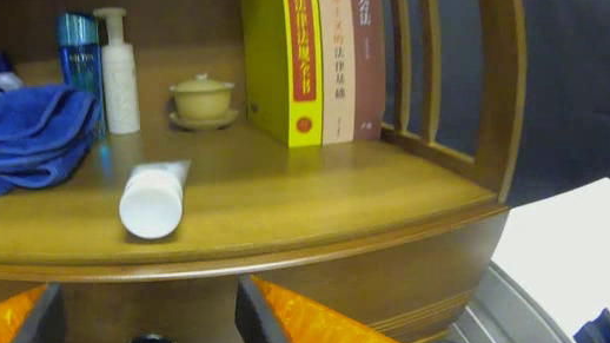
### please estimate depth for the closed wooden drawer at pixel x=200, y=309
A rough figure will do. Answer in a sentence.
Measured from the camera, the closed wooden drawer at pixel x=200, y=309 is 23 centimetres away.

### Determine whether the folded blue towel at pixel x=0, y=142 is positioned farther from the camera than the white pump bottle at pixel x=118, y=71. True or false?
false

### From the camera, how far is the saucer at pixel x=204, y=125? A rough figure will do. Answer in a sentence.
Measured from the camera, the saucer at pixel x=204, y=125 is 50 centimetres away.

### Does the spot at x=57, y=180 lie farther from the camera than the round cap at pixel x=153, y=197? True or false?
true

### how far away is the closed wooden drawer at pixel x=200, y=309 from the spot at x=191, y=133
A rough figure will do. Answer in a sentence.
As the crow flies, the spot at x=191, y=133 to the closed wooden drawer at pixel x=200, y=309 is 33 centimetres.

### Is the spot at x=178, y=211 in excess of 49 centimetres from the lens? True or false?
false

